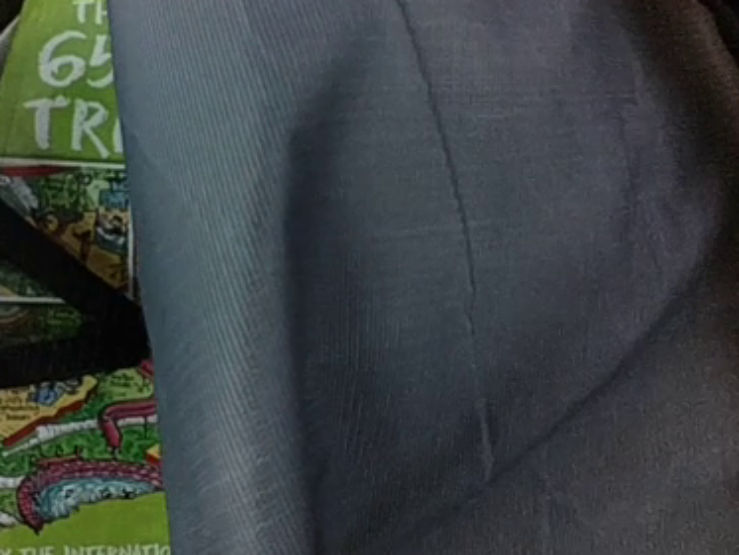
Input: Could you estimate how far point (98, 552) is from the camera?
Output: 15.3 centimetres.
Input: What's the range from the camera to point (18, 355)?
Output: 15.2 centimetres.
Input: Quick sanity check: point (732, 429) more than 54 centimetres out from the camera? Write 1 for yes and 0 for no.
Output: 0
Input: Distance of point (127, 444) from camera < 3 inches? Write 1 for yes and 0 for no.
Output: 0
